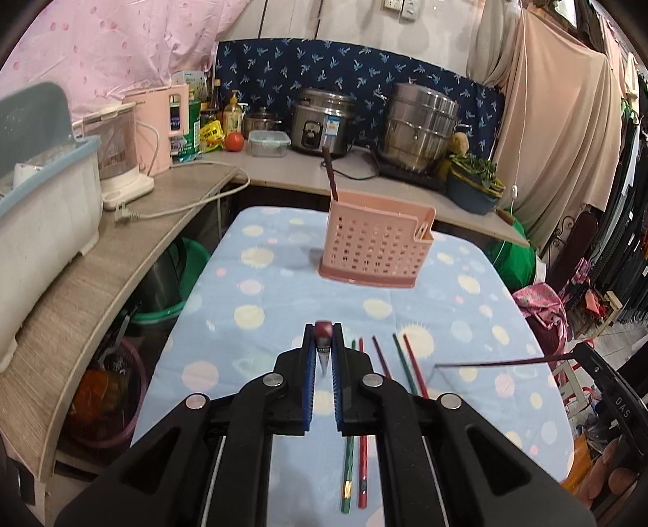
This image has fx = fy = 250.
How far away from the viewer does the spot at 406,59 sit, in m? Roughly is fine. Roughly 0.83 m.
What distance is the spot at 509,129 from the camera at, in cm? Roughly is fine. About 85 cm from the camera.
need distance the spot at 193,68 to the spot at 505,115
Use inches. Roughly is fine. About 58 in, straight-line.
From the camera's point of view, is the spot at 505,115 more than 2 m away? no
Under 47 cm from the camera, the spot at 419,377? yes
